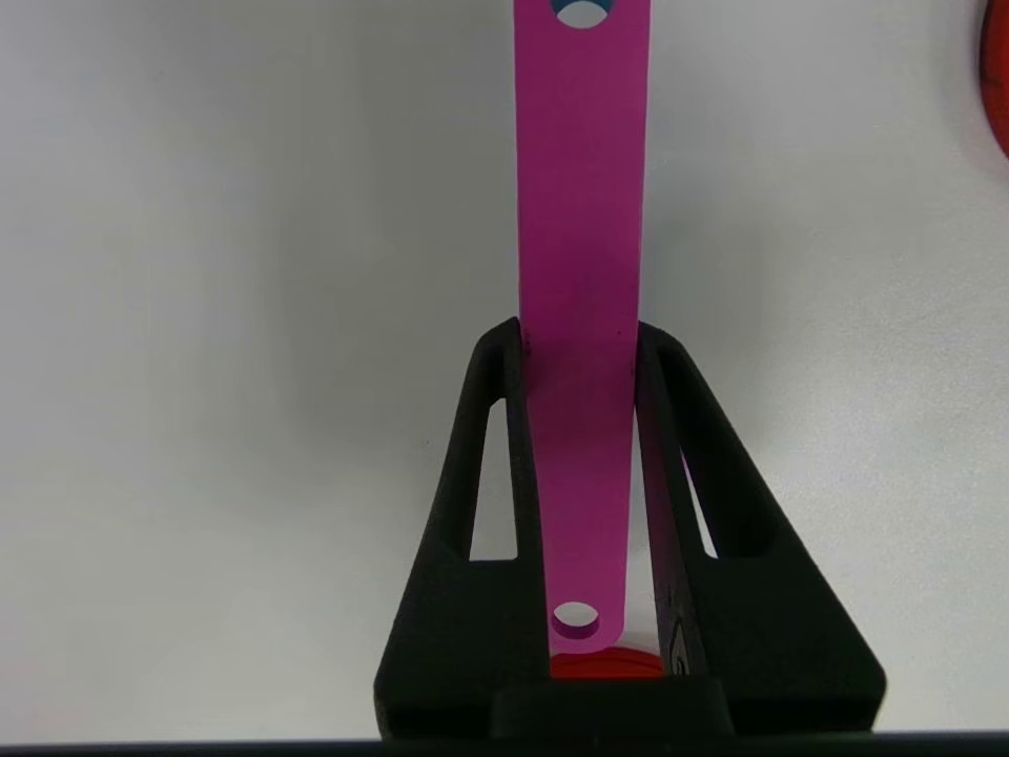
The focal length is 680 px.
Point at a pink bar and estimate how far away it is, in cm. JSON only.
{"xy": [581, 66], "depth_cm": 10.0}
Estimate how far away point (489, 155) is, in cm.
13.8
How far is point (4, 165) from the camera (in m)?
0.149
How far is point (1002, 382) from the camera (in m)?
0.142
